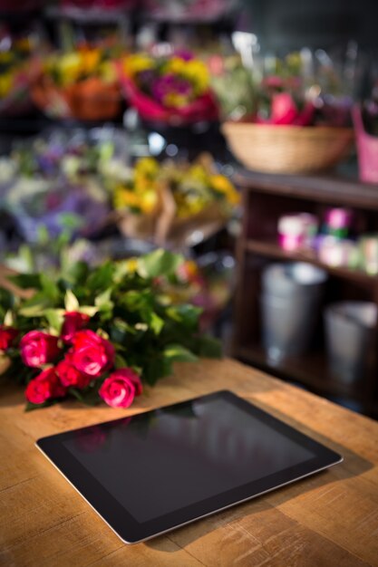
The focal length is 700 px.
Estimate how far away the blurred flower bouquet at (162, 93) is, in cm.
280.1
